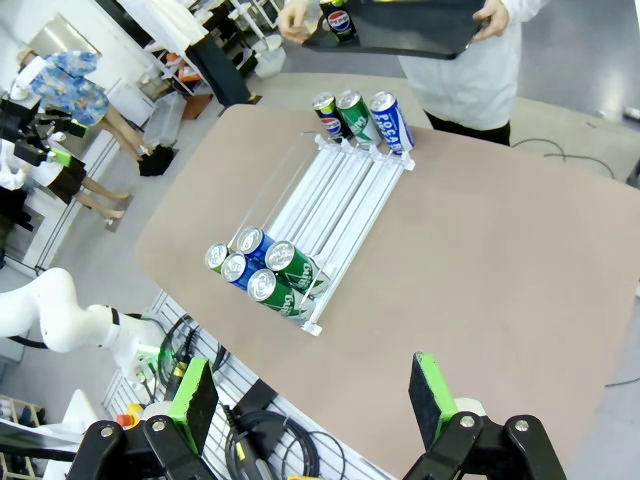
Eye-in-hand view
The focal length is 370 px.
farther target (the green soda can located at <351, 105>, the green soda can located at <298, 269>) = The green soda can located at <351, 105>
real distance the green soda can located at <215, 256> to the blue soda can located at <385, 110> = 40.5 centimetres
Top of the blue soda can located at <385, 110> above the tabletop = 13.1 centimetres
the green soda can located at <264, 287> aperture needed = 4.4 centimetres
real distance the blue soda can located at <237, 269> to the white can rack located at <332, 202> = 25.4 centimetres
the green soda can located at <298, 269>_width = 5.1 centimetres
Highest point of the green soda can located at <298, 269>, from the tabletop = 14.5 centimetres
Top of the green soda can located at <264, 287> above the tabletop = 14.6 centimetres
